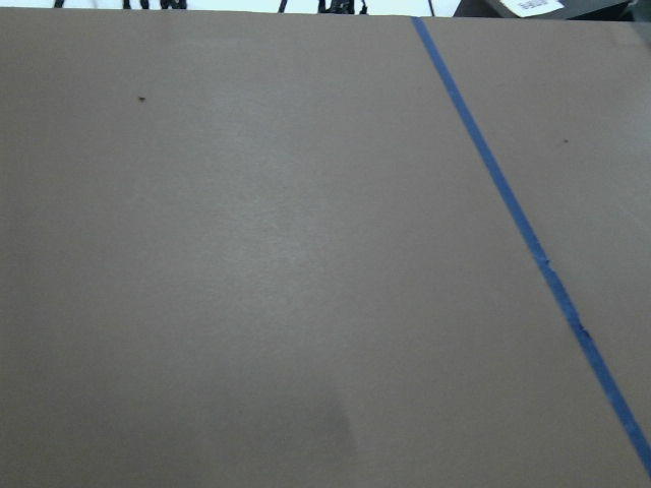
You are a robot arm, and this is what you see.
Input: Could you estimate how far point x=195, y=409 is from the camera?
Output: 20.3 cm.
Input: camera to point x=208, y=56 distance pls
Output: 30.7 cm.
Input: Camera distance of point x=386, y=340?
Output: 24.1 cm.
